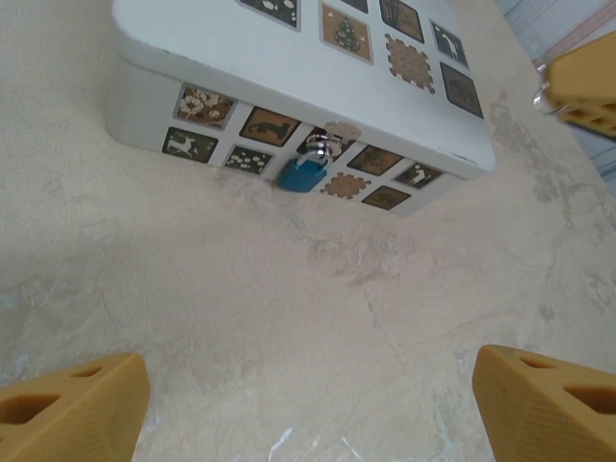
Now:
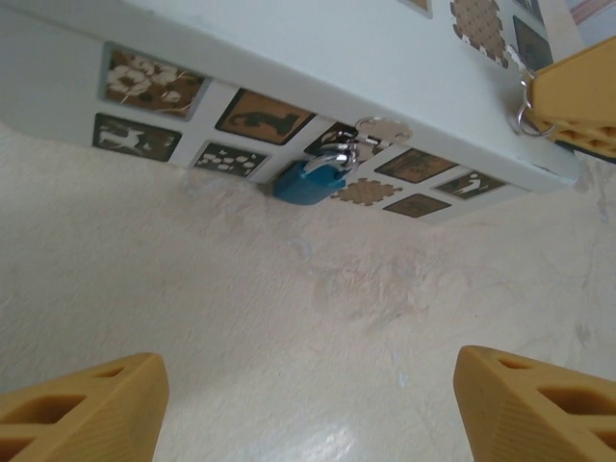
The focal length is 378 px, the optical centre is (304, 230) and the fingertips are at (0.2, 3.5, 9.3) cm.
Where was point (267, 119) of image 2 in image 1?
[270, 128]
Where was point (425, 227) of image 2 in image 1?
[397, 218]
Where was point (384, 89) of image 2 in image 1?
[339, 104]
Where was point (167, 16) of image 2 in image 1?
[216, 67]
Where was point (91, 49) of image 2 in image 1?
[175, 87]
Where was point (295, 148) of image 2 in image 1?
[290, 149]
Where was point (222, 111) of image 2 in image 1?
[244, 122]
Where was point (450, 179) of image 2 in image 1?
[402, 171]
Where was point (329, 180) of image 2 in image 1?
[315, 171]
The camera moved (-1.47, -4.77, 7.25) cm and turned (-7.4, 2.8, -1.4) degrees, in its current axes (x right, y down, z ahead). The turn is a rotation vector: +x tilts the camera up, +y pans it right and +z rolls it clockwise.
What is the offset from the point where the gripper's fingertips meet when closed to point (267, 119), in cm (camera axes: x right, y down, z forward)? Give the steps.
Same point in image 1: (270, 128)
Lens distortion: small
With the camera's turn undone = (270, 128) rotated by (7.4, -2.8, 1.4) degrees = (253, 72)
Parallax in y = 72 - 119 = -47 px
Pixels from centre = 72 - 230 = -158 px
Depth = (focal length * move down - pixels from centre * move ahead) / parallax = (378 * (-4.77) - (-158) * 7.25) / (-47) = (-1803.06 - (-1145.5)) / (-47) = -657.56 / (-47) = 14.0 cm
Right of the camera = (x - centre x) * depth / focal length = (267 - 304) * 14.0 / 378 = -1.4 cm
Down from the camera = (y - centre y) * depth / focal length = (119 - 230) * 14.0 / 378 = -4.1 cm
Offset = (right, down, depth) - fingertips = (-1.4, -4.1, 14.0) - (0.2, 3.5, 9.3) = (-1.6, -7.6, 4.7) cm
Is that point where the fingertips would close? no
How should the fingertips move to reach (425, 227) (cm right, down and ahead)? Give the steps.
Same point in image 1: (397, 218)
Lens distortion: small
With the camera's turn undone = (397, 218) rotated by (7.4, -2.8, 1.4) degrees = (379, 171)
Parallax in y = 171 - 227 = -56 px
Pixels from centre = 171 - 230 = -59 px
Depth = (focal length * move down - pixels from centre * move ahead) / parallax = (378 * (-4.77) - (-59) * 7.25) / (-56) = (-1803.06 - (-427.75)) / (-56) = -1375.31 / (-56) = 24.6 cm
Right of the camera = (x - centre x) * depth / focal length = (425 - 304) * 24.6 / 378 = 7.9 cm
Down from the camera = (y - centre y) * depth / focal length = (227 - 230) * 24.6 / 378 = -0.2 cm
Offset = (right, down, depth) - fingertips = (7.9, -0.2, 24.6) - (0.2, 3.5, 9.3) = (7.7, -3.7, 15.3) cm
Is that point where the fingertips would close? no
